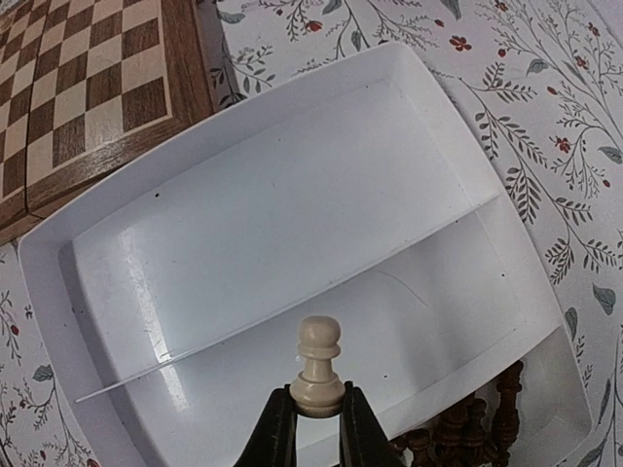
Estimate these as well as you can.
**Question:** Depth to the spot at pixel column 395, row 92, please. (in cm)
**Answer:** 19.6 cm.

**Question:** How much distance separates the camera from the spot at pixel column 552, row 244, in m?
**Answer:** Roughly 0.180 m from the viewpoint.

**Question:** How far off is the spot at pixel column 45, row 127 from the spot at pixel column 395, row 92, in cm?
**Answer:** Best guess: 24.3 cm.

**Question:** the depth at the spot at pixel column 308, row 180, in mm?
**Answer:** Approximately 187 mm.

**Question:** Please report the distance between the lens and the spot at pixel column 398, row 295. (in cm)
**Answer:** Looks like 17.5 cm.

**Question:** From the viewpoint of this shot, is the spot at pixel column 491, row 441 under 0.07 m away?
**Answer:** Nope.

